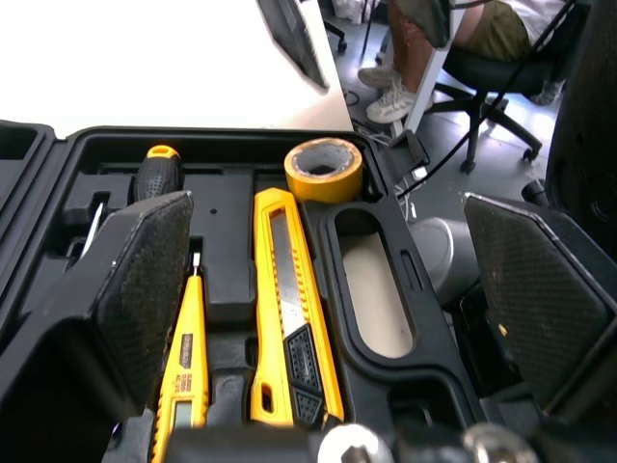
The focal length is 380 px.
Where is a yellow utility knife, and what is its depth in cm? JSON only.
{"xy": [294, 393], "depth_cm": 14.9}
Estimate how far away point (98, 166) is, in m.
0.236
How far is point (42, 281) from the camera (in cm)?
17.3
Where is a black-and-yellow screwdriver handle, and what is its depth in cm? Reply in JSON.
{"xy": [159, 176], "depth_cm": 21.0}
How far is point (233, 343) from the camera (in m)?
0.170
